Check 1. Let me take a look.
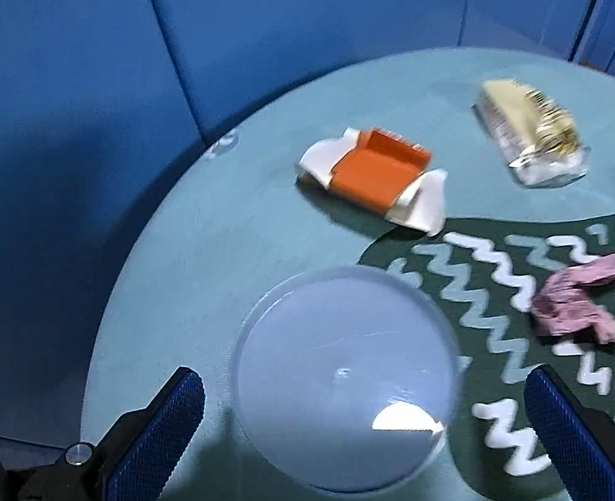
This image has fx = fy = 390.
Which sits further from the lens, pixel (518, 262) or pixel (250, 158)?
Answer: pixel (250, 158)
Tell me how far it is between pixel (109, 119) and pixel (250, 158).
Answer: 0.103 m
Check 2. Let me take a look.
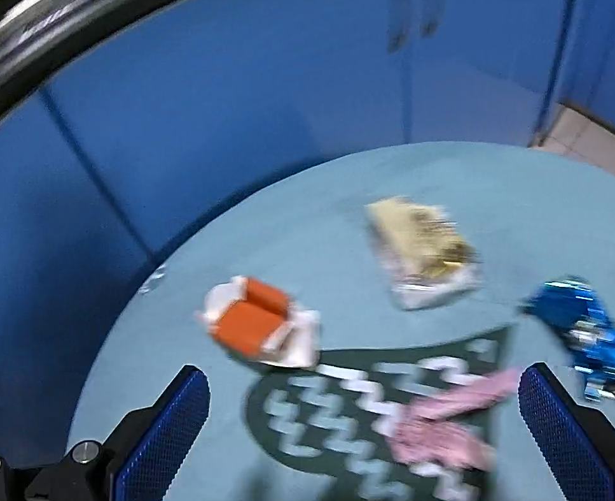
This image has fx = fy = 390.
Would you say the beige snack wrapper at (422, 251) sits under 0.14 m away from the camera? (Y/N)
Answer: N
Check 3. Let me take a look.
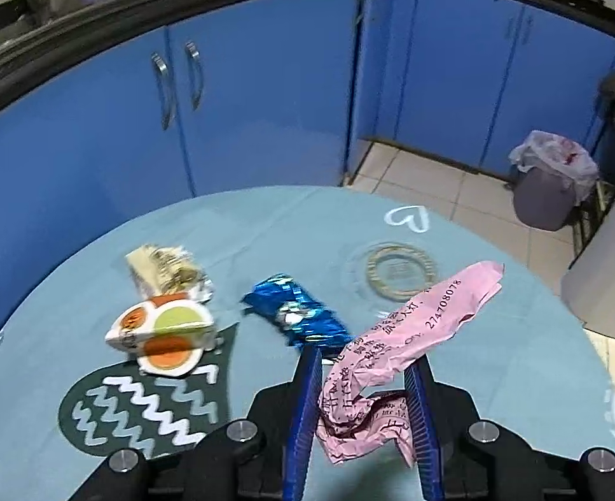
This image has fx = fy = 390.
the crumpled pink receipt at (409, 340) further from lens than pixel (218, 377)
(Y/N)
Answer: N
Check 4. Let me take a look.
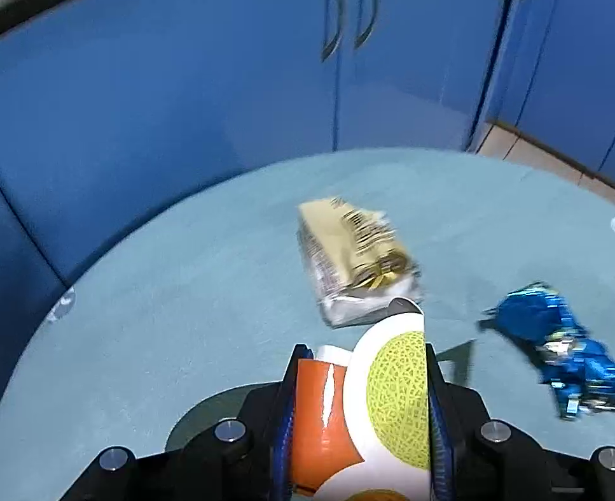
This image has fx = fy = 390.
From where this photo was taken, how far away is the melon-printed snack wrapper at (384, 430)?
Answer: 0.082 m
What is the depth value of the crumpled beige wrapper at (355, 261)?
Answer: 0.202 m
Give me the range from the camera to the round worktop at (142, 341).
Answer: 0.203 m
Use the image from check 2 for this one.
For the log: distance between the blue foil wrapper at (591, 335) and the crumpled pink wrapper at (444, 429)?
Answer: 0.098 m
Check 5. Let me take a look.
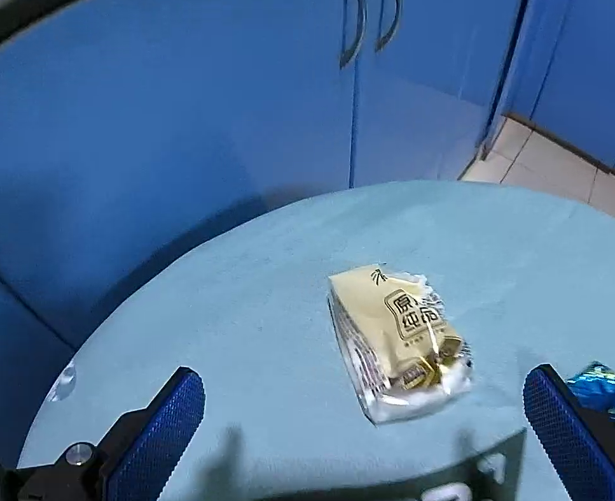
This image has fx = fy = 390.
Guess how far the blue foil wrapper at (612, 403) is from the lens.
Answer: 0.132 m
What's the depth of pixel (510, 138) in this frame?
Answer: 1.268 m
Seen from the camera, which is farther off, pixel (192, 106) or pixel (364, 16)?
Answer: pixel (364, 16)
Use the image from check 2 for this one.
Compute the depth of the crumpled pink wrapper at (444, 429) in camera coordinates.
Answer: 0.171 m
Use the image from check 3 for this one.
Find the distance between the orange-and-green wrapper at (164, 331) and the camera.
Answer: 0.249 m
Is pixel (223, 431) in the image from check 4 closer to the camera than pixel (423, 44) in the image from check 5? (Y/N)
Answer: Y
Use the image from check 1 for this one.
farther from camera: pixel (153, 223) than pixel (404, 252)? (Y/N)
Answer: Y
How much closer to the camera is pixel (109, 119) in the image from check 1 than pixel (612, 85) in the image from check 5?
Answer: 0.712 m
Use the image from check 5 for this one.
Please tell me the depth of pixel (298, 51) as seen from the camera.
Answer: 0.301 m
